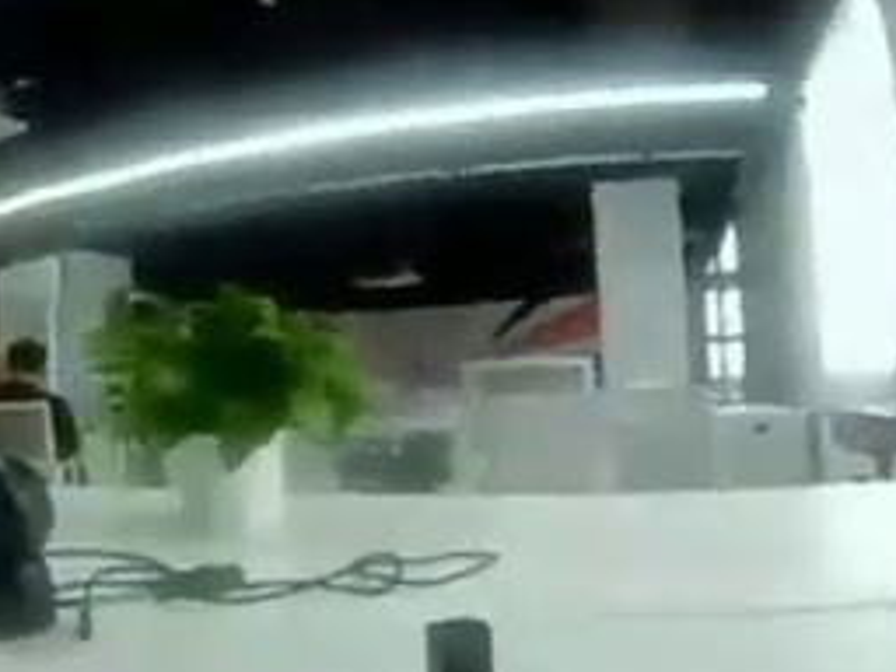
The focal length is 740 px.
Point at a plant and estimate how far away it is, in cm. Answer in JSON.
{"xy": [232, 369], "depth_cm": 84.7}
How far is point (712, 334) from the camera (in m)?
5.371
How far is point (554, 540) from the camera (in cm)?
87.0
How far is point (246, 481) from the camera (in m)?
0.899
